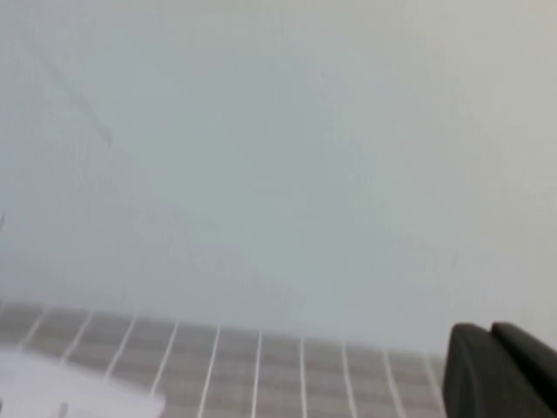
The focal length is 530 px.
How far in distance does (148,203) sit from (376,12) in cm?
25.9

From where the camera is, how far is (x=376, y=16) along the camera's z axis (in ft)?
1.40

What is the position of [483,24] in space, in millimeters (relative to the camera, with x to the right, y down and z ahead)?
(165, -156, 425)

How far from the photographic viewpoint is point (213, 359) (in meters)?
0.49

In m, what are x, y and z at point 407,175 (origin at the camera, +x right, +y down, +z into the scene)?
(0.117, -0.040, 0.471)

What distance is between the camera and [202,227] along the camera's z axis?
499 mm

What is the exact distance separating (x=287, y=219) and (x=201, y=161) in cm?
9.5

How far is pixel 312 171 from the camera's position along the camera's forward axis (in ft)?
1.55

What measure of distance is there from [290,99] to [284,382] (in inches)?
9.83

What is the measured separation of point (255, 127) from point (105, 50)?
0.14 m

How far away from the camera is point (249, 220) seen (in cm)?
49.4

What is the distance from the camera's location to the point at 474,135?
45.6 centimetres

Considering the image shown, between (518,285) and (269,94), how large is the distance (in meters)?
0.29

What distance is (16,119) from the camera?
0.48 metres

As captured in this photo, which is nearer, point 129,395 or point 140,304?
point 129,395

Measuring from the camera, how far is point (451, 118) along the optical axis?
1.481ft

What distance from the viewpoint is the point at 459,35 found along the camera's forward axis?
0.43 metres

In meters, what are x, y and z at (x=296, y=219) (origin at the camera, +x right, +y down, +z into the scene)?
(0.018, -0.001, 0.491)

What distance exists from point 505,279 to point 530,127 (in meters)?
0.14
